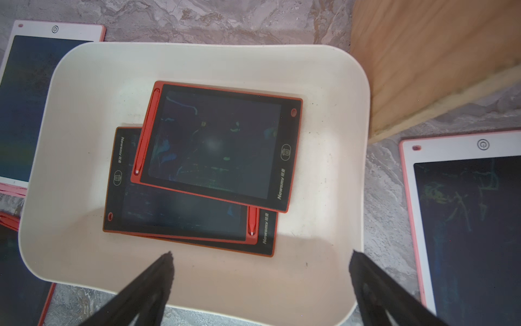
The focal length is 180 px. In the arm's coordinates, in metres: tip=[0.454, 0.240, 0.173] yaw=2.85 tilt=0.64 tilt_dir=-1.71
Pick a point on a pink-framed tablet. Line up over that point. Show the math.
Pink-framed tablet: at (462, 172)
Where the gripper would land: (274, 222)
Gap right in the image ≈ 0.231 m
Gap up in the image ≈ 0.059 m
Image right, in the arm's axes = (cos(yaw), sin(yaw)) = (cos(2.85), sin(2.85)) = (-0.958, 0.287)
Image up, in the arm's axes = (-sin(yaw), cos(yaw)) = (-0.287, -0.958)
Move = gap right × image right + gap up × image up = 0.231 × (-0.958, 0.287) + 0.059 × (-0.287, -0.958) = (-0.238, 0.010) m
Target = tip + move = (0.454, 0.240) + (-0.238, 0.010) = (0.216, 0.250) m
Length of the move = √((-0.238)² + 0.010²) = 0.238 m
Lined up already (within 0.02 m)? 0.238 ≥ 0.02, so no
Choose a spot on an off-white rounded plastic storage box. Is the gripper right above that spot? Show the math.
Off-white rounded plastic storage box: at (294, 288)
Where the gripper would land: (274, 222)
Gap right in the image ≈ 0.024 m
Gap up in the image ≈ -0.073 m
Image right, in the arm's axes = (cos(yaw), sin(yaw)) = (cos(2.85), sin(2.85)) = (-0.958, 0.287)
Image up, in the arm's axes = (-sin(yaw), cos(yaw)) = (-0.287, -0.958)
Move = gap right × image right + gap up × image up = 0.024 × (-0.958, 0.287) + (-0.073) × (-0.287, -0.958) = (-0.002, 0.077) m
Target = tip + move = (0.454, 0.240) + (-0.002, 0.077) = (0.452, 0.317) m
Length of the move = √((-0.002)² + 0.077²) = 0.077 m
Lined up (within 0.02 m)? 0.077 ≥ 0.02, so no
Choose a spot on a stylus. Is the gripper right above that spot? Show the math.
Stylus: at (147, 126)
Where the gripper would land: (274, 222)
Gap right in the image ≈ -0.184 m
Gap up in the image ≈ 0.124 m
Image right, in the arm's axes = (cos(yaw), sin(yaw)) = (cos(2.85), sin(2.85)) = (-0.958, 0.287)
Image up, in the arm's axes = (-sin(yaw), cos(yaw)) = (-0.287, -0.958)
Move = gap right × image right + gap up × image up = -0.184 × (-0.958, 0.287) + 0.124 × (-0.287, -0.958) = (0.141, -0.172) m
Target = tip + move = (0.454, 0.240) + (0.141, -0.172) = (0.595, 0.068) m
Length of the move = √(0.141² + (-0.172)²) = 0.222 m
Lined up (within 0.02 m)? 0.222 ≥ 0.02, so no
